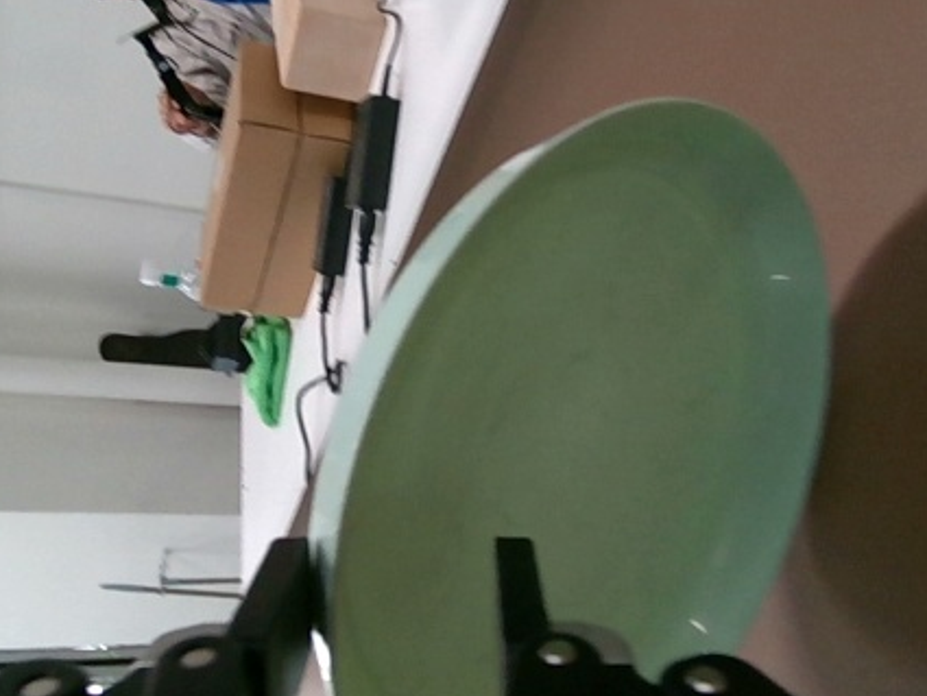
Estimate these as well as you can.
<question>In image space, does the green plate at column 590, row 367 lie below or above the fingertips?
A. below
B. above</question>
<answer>B</answer>
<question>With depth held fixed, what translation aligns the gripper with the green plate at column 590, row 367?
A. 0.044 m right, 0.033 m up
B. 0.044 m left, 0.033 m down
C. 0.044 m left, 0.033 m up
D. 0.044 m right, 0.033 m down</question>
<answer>A</answer>
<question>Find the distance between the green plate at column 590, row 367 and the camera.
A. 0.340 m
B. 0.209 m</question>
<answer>B</answer>
